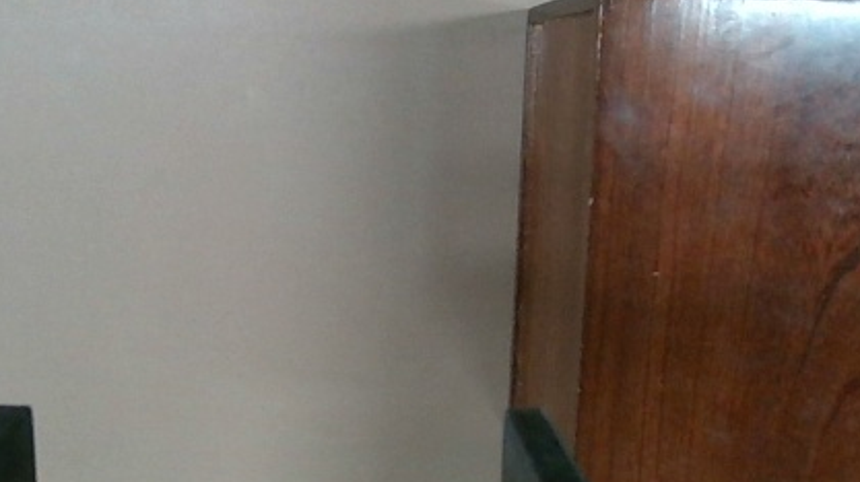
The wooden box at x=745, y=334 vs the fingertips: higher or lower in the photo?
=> higher
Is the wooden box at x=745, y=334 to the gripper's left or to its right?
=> right
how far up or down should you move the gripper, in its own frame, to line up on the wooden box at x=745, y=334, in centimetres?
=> 6.0 centimetres down
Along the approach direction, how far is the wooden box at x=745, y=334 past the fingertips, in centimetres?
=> 25.8 centimetres
